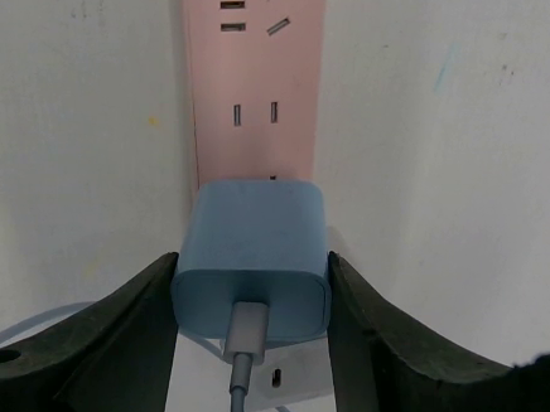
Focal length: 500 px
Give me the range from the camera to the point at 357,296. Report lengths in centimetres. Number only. 11
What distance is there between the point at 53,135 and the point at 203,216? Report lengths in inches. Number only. 3
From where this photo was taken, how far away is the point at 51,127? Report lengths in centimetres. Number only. 17
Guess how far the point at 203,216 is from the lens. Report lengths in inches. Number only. 6
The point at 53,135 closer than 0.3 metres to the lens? Yes.
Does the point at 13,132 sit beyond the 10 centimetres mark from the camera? Yes.
